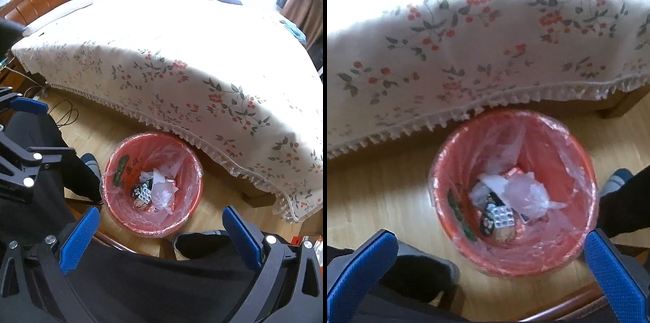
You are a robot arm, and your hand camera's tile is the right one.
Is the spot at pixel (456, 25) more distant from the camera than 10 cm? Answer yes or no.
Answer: yes
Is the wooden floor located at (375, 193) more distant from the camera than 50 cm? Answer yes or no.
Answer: yes
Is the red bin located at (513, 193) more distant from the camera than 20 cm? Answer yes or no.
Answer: yes
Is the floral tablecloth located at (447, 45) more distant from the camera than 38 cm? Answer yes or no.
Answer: no
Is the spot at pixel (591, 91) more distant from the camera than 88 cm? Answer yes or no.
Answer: no
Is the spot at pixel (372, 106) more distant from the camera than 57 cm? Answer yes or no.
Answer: no
